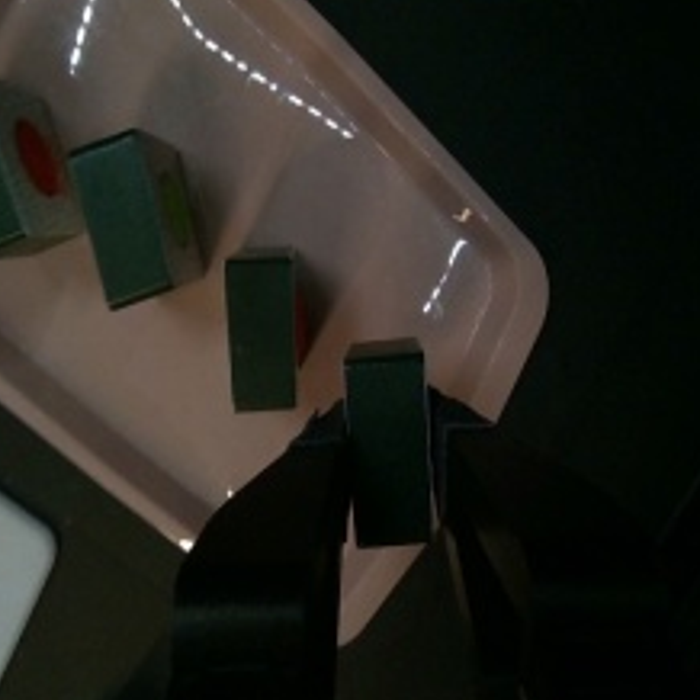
Query: In this picture, how far from the camera is the pink tray near (431, 194)?
A) 3.8 inches
B) 23.6 inches
C) 7.0 inches
D) 12.9 inches
Result: C
Query: Distance of the point at (435, 248) from the lens?
A) 5.0 inches
B) 10.6 inches
C) 7.3 inches
Result: C
Query: Out of the point at (319, 30) and the point at (49, 463), which one is the farther away?
A) the point at (49, 463)
B) the point at (319, 30)
Result: A
Query: Any idea how far the point at (386, 268) is from the point at (428, 191)?
A) 0.6 inches
B) 1.0 inches
Result: B
Query: The point at (49, 463) to the pink tray near (431, 194), how far?
A) 11.4 inches
B) 6.5 inches
Result: B
